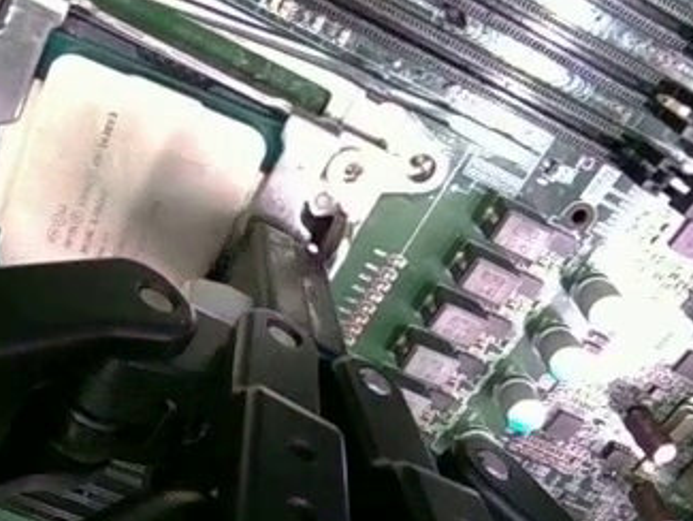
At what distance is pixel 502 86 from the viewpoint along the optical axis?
153 mm

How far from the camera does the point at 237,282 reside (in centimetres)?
14.5

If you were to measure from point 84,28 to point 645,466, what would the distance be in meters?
0.150

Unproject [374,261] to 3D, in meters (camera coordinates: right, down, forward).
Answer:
(0.005, 0.000, 0.167)

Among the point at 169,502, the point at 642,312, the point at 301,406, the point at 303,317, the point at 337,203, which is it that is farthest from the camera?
the point at 642,312

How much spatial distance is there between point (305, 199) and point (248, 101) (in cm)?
2.0

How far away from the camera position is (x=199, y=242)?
15.4cm

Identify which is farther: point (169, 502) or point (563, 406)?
point (563, 406)

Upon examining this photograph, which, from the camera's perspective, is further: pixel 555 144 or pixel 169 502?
pixel 555 144

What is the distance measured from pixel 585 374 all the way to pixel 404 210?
5.5cm

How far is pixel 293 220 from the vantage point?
15.5 centimetres

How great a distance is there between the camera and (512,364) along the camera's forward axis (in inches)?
7.15

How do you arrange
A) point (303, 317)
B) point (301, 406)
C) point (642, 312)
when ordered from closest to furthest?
point (301, 406), point (303, 317), point (642, 312)

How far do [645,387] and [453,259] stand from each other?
0.176ft

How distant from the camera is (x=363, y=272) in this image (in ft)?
0.552

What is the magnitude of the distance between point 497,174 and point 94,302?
0.281 ft

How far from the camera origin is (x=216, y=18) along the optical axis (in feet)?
0.466

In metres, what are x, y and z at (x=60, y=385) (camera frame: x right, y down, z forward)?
(-0.036, 0.016, 0.102)

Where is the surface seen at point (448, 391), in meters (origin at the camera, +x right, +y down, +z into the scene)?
(0.021, 0.028, 0.182)

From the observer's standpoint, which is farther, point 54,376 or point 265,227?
point 265,227

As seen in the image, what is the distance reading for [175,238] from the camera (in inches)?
6.00

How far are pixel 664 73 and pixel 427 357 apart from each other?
64mm

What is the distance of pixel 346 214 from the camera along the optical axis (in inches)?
6.20
